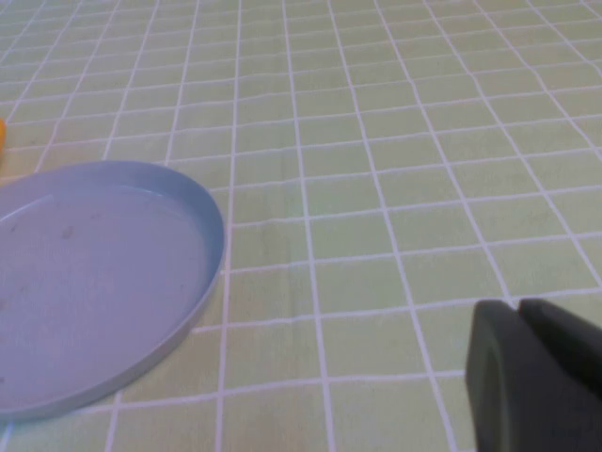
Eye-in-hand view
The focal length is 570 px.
how much further back is the point at <461, 88> compared to the point at <476, 353>
1: 13.8 inches
2: 7.7 inches
Answer:
1: 13.8 inches
how much further back is the point at <210, 266> compared to the point at <253, 368>
1: 4.1 inches
2: 0.5 inches
3: 1.0 inches
4: 2.0 inches
Answer:
4: 2.0 inches
how much further back is the point at <351, 161> compared to the point at <353, 329>
1: 11.2 inches
2: 4.4 inches
3: 7.0 inches
Answer:
2: 4.4 inches
Tell me the distance between the camera and the point at <521, 281>.
1: 22.4 inches
2: 12.1 inches
Answer:
2: 12.1 inches
Next, the distance between the point at <353, 329> and the point at <253, 368>.
1: 4.3 inches
2: 0.5 inches
3: 1.1 inches
4: 2.2 inches
Answer:
4: 2.2 inches
